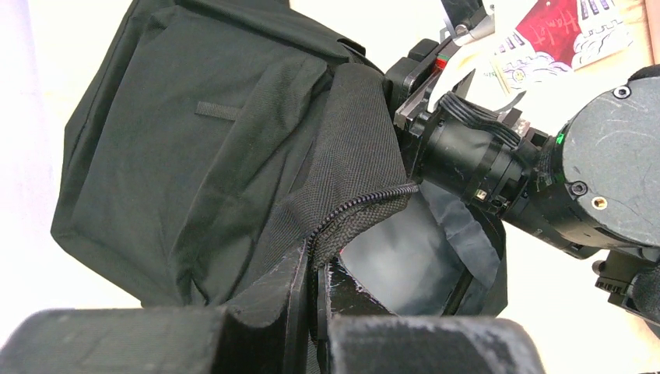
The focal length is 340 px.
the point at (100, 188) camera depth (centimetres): 39.3
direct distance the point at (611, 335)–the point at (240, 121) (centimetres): 44.1
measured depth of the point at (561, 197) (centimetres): 13.8
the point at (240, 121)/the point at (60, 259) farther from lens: point at (60, 259)
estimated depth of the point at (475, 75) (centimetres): 35.2
